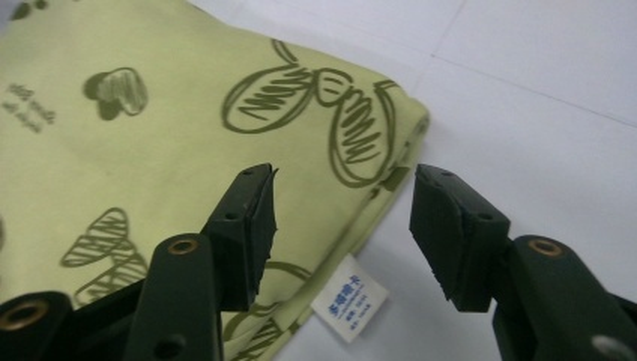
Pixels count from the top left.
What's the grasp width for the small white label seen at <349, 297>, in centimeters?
Somewhere near 2.2 cm.
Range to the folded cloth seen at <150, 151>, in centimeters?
About 14.6 cm.
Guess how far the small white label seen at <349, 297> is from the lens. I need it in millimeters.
I'd estimate 132 mm.
